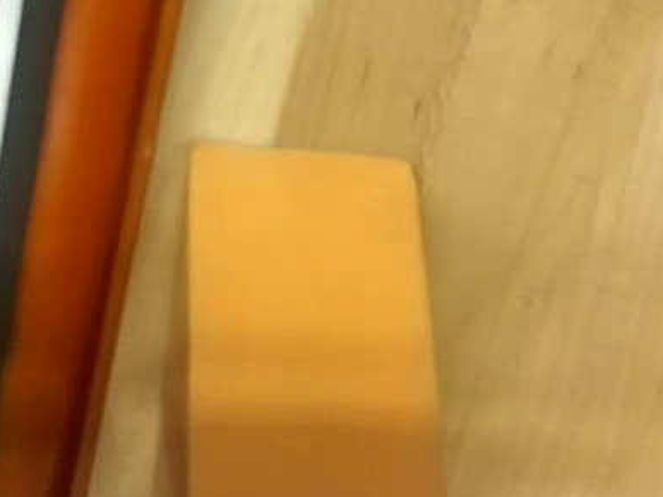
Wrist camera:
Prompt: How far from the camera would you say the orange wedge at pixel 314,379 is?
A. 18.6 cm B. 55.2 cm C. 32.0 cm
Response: A. 18.6 cm

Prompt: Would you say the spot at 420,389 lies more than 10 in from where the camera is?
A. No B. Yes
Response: A. No

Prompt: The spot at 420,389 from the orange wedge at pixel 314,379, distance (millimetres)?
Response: 16 mm

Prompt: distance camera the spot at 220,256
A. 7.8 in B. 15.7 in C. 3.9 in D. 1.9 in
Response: A. 7.8 in

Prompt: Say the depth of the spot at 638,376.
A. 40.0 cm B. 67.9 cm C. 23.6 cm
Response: C. 23.6 cm

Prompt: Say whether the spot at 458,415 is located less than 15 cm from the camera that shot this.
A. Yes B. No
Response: B. No

